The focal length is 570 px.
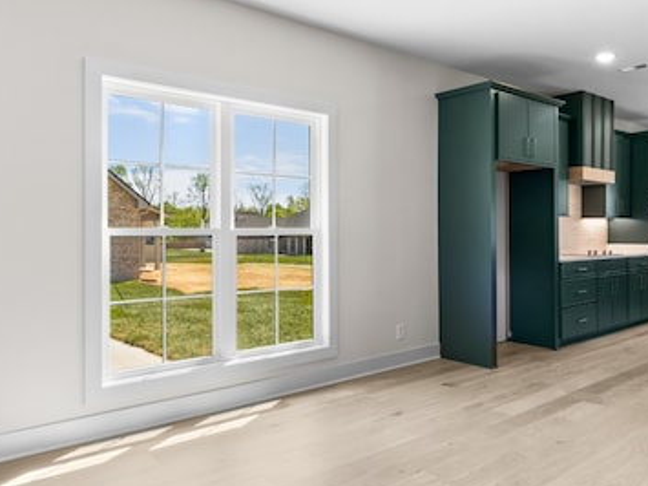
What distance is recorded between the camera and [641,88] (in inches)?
225

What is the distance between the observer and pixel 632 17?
3.86m

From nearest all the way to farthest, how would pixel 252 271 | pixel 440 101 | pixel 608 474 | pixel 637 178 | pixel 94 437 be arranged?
1. pixel 608 474
2. pixel 94 437
3. pixel 252 271
4. pixel 440 101
5. pixel 637 178

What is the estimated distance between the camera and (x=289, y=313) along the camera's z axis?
435 centimetres

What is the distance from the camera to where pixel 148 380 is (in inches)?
141

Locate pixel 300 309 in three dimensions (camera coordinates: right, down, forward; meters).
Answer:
(-0.16, 0.51, 4.42)

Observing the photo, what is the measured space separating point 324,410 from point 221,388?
0.70 metres

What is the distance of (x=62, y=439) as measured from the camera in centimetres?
330

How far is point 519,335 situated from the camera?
5.72 meters

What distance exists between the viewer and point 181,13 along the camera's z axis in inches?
147

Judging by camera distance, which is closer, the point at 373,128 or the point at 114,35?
the point at 114,35

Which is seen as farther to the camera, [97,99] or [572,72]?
[572,72]

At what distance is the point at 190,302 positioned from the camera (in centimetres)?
393

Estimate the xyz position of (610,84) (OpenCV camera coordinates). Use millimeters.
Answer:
(2989, -1646, 5635)

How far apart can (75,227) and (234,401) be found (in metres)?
1.49

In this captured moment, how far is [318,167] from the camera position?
443 cm

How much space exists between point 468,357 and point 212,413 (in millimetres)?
2242

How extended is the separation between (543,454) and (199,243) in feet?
8.31

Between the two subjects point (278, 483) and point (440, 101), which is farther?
point (440, 101)

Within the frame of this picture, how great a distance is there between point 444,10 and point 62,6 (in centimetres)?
233

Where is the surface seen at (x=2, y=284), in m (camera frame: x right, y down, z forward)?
(-1.62, 0.21, 3.15)

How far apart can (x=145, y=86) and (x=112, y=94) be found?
0.19 m

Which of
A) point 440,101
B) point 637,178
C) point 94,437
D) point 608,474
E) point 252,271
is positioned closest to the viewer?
point 608,474
